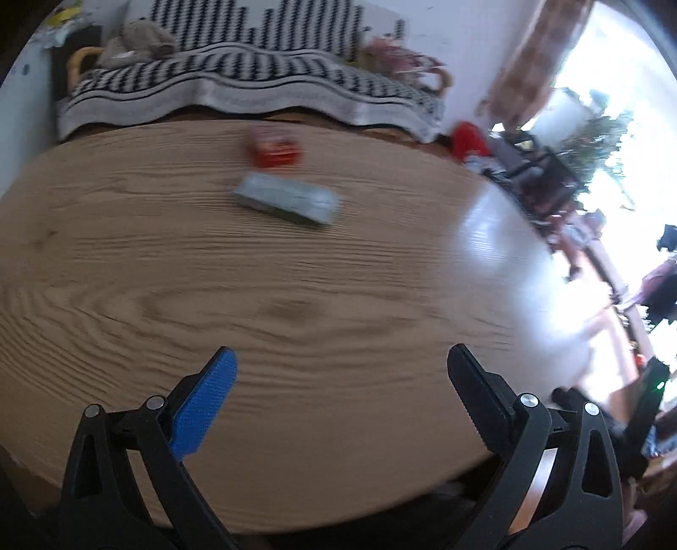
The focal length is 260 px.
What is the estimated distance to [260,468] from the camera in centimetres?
13.4

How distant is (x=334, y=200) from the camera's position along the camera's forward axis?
0.300 m

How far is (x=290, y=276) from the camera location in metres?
0.236

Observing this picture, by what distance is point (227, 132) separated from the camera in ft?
1.176

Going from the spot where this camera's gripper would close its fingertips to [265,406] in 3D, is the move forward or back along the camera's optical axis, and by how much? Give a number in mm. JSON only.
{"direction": "forward", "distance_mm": 32}

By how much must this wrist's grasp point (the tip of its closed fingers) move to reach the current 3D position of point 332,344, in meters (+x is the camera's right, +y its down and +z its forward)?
(-0.006, 0.022, 0.078)

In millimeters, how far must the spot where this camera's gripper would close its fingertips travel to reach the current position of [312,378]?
73

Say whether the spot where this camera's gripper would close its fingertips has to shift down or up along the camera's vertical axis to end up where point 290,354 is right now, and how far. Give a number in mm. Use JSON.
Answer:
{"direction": "down", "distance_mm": 27}

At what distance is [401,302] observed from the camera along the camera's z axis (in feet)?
0.840

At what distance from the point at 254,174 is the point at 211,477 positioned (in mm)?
310

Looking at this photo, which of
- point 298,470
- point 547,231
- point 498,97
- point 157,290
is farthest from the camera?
point 498,97

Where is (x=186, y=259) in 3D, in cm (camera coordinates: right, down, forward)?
(-14.2, -1.4, 21.2)

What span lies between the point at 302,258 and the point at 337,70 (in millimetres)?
937

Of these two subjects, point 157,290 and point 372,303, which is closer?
point 157,290

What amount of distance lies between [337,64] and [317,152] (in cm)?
81.3

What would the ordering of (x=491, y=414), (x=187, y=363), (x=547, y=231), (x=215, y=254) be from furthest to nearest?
(x=547, y=231) → (x=215, y=254) → (x=187, y=363) → (x=491, y=414)

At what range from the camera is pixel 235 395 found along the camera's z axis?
0.160 metres

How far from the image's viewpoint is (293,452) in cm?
14.8

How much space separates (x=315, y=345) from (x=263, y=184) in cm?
19.5

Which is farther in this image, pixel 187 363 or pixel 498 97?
pixel 498 97

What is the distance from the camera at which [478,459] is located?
0.567 feet

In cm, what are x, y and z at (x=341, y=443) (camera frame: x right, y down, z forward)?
(0.2, 12.2, 16.1)

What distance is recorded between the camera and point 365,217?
1.050 feet

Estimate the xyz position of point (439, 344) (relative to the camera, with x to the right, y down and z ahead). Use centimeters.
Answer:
(9.9, 6.9, 23.9)

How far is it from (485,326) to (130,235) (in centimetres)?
41.1

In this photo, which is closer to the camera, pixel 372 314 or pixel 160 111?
pixel 372 314

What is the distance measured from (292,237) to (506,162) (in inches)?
106.56
